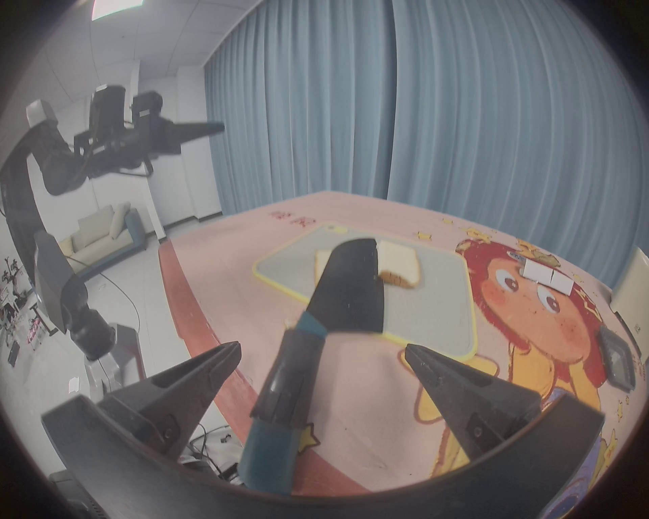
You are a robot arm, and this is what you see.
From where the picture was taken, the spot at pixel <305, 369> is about 3.8 inches away.
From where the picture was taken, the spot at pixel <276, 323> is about 5.8 inches away.
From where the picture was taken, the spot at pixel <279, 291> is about 7.1 inches away.
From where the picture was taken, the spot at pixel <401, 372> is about 4.2 inches away.
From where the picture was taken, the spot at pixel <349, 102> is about 33.7 inches away.
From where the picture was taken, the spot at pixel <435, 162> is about 28.7 inches away.
